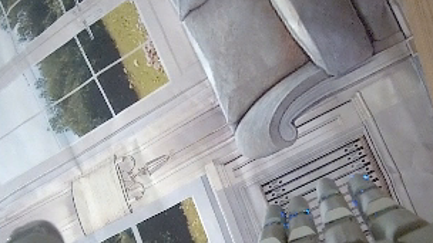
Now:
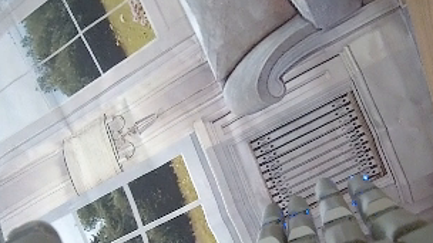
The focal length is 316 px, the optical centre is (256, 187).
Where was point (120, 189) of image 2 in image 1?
[128, 230]
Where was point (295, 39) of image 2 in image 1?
[307, 84]
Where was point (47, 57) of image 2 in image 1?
[60, 98]
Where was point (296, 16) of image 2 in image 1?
[308, 63]
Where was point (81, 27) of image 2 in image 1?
[95, 70]
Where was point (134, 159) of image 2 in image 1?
[143, 200]
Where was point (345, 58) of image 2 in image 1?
[357, 104]
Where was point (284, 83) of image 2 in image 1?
[296, 127]
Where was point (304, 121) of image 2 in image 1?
[316, 165]
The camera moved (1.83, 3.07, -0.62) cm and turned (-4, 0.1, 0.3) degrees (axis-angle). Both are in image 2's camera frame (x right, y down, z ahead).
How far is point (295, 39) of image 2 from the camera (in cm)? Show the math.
In image 1: (307, 84)
Lens distortion: small, but non-square pixels can throw off triangulation
Estimated depth ≈ 51.6 cm
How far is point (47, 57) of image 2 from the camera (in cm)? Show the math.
In image 1: (60, 98)
Lens distortion: small, but non-square pixels can throw off triangulation
Estimated depth ≈ 59.9 cm
